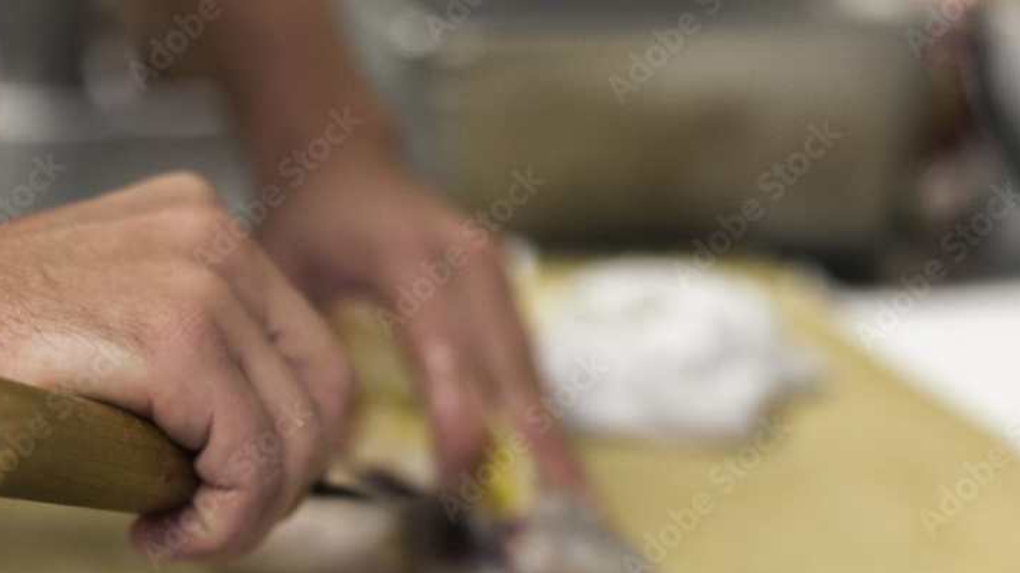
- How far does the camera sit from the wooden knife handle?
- Maybe 51.3 cm.
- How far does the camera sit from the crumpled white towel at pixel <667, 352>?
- Maybe 85.1 cm.
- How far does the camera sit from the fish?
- Maybe 69.6 cm.
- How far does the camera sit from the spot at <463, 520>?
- Maybe 70.2 cm.
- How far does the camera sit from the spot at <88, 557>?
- Maybe 73.3 cm.
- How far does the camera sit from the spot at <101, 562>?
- Maybe 73.0 cm.
